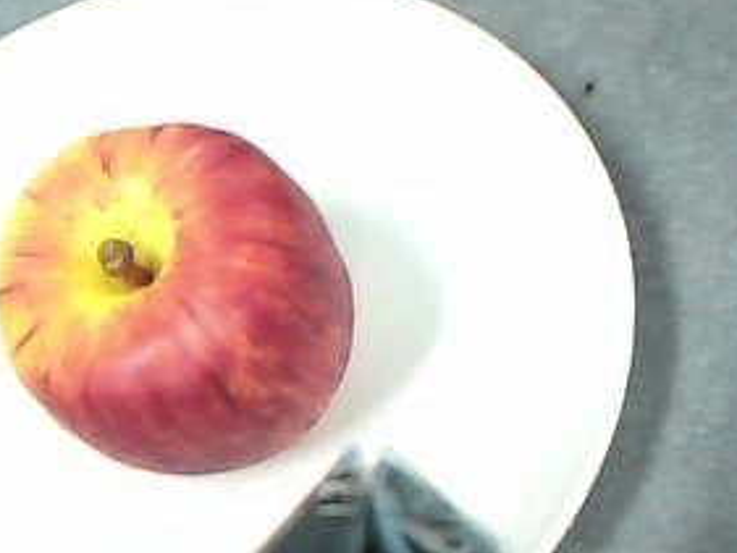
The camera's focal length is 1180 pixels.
The range from the camera to the surface at column 670, row 381 is 10.5 in.
Checking the surface at column 119, row 82 against the surface at column 45, row 294, the farther from the camera turns out to be the surface at column 119, row 82.
The z-distance from the camera to the surface at column 93, row 95 is 12.6 in.
Measured from the camera, the surface at column 239, row 452 is 9.2 in away.
The distance between the lens and the surface at column 9, row 436 is 11.1 in.
The distance from the camera to the surface at column 507, row 321 is 10.7 in.
The vector from the surface at column 239, row 452 to the surface at column 93, row 95 has a length of 5.2 in.
